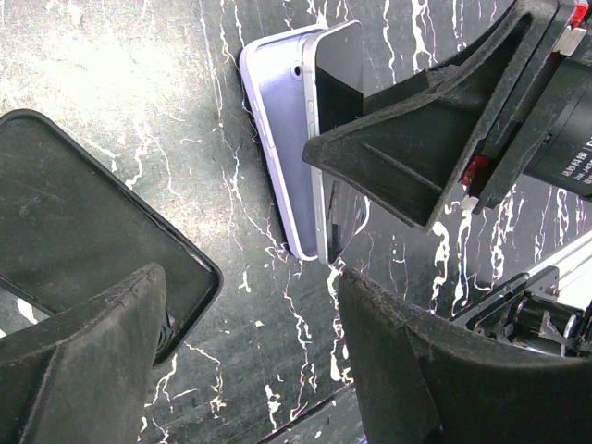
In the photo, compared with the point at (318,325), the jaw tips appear higher.
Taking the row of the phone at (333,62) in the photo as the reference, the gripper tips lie below it.
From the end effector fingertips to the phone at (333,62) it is 172 mm.
